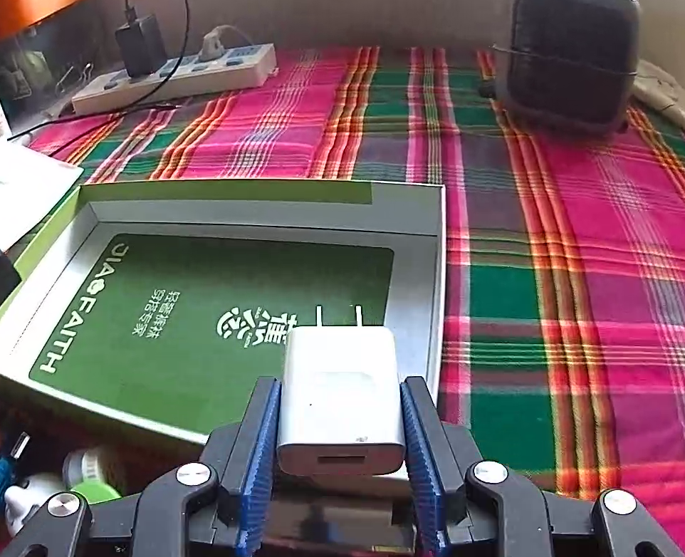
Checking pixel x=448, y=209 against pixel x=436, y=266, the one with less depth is pixel x=436, y=266.
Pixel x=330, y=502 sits 15 cm from the camera.
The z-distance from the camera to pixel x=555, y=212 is 25 cm.
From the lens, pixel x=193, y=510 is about 7 cm away.
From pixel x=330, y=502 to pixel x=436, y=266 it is 13 cm.
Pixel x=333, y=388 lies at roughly 11 cm from the camera.
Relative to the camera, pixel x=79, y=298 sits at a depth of 24 cm.
